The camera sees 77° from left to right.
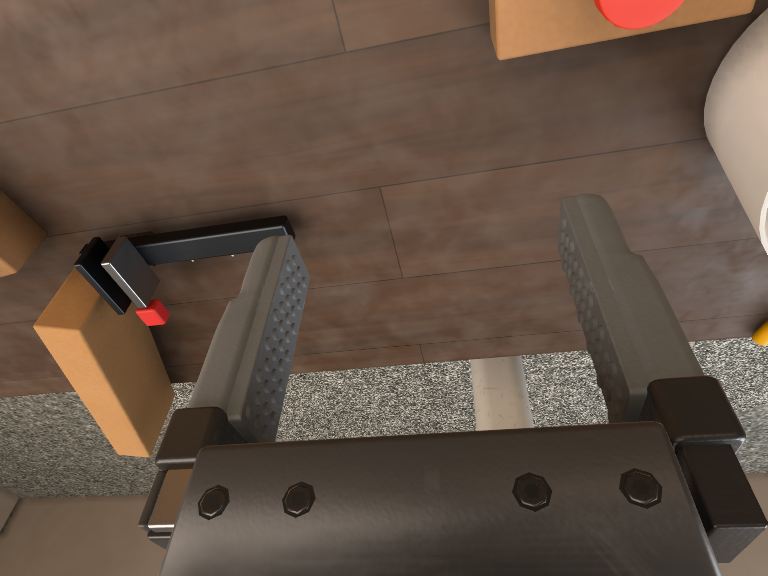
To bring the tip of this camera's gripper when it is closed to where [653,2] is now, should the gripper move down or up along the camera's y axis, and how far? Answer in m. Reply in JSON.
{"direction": "up", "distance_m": 0.110}

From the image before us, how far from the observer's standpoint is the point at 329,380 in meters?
2.104

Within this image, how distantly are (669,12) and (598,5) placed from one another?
0.030m

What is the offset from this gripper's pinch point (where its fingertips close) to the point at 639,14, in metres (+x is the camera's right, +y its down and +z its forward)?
(0.101, -0.107, 0.082)

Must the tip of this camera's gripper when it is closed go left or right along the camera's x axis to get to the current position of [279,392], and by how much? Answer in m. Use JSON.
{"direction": "left", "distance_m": 0.035}

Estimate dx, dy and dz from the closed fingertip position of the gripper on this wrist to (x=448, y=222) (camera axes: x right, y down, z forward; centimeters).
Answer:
(5.2, -5.1, 33.8)

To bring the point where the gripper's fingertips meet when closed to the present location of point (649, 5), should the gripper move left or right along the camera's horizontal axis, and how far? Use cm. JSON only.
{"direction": "right", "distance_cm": 10.4}

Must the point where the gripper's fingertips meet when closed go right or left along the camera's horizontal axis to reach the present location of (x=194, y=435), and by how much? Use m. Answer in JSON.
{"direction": "left", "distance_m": 0.045}

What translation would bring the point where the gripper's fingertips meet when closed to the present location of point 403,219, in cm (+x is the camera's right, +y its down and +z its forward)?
(0.8, -5.4, 33.8)

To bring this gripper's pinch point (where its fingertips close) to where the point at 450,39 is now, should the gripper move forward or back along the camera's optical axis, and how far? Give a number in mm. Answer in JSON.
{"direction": "forward", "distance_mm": 218}

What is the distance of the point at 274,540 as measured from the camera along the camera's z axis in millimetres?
64

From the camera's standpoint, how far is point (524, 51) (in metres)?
0.309

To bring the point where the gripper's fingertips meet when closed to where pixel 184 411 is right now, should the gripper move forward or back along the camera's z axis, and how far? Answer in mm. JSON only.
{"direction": "back", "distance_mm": 38}

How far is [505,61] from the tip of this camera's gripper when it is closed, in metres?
0.286

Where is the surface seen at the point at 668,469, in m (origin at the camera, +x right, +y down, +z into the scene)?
(0.036, 0.023, 0.060)

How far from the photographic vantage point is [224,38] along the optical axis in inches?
13.95

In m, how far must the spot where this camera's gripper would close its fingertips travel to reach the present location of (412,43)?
0.277

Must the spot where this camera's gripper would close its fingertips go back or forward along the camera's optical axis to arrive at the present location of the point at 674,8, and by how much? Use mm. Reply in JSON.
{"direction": "forward", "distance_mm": 80}
